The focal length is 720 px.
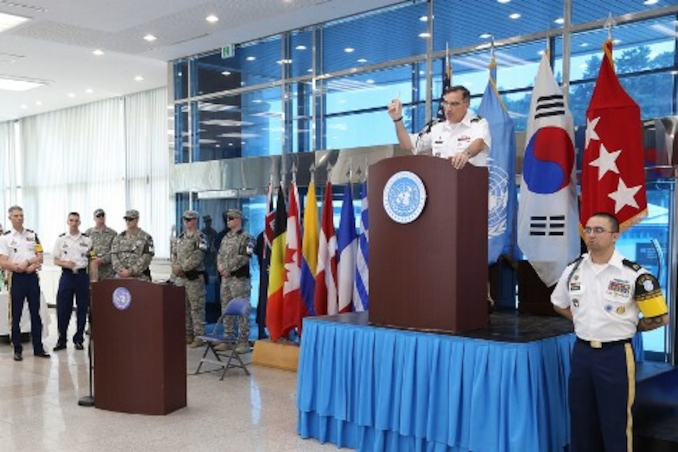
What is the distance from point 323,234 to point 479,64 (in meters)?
2.22

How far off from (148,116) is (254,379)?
6.59 meters

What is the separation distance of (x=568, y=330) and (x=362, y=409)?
4.29 feet

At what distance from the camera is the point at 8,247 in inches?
304

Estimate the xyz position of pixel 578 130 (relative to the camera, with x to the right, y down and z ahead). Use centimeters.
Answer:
(196, -78, 589)

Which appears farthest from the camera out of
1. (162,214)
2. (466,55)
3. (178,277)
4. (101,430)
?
(162,214)

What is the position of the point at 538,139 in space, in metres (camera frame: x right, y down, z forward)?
(1.47, -0.64, 5.34)

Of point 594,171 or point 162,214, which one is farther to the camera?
point 162,214

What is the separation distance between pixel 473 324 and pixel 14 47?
23.4 feet

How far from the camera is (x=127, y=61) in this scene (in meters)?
9.77

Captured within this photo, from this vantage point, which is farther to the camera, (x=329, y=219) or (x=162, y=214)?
(x=162, y=214)

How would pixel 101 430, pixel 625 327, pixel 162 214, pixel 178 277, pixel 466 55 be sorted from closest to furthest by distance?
pixel 625 327
pixel 101 430
pixel 466 55
pixel 178 277
pixel 162 214

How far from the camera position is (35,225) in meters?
14.9

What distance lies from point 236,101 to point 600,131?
18.0 feet

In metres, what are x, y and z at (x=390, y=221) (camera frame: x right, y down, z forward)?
(0.31, -0.03, 4.34)

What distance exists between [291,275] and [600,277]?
13.4 feet

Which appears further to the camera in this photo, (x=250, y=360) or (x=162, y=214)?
(x=162, y=214)

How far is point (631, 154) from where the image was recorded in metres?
4.95

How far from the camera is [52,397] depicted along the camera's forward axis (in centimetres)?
600

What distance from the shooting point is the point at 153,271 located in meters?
11.4

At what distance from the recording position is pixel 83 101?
1300 centimetres

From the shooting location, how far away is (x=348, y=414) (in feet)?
14.6

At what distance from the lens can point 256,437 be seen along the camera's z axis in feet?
15.8
